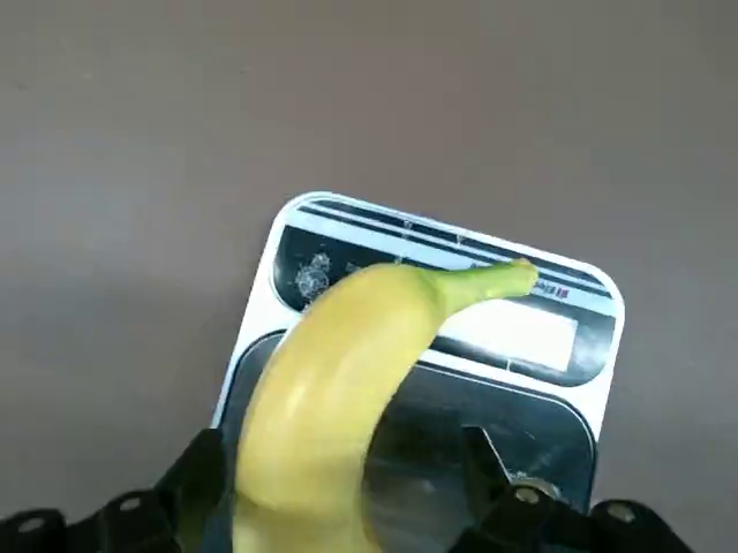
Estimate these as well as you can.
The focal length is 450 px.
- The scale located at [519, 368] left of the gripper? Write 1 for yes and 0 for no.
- 0
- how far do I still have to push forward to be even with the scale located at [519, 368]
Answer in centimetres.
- Around 2.7 cm to go.
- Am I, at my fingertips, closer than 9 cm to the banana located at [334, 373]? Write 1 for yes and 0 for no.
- 1
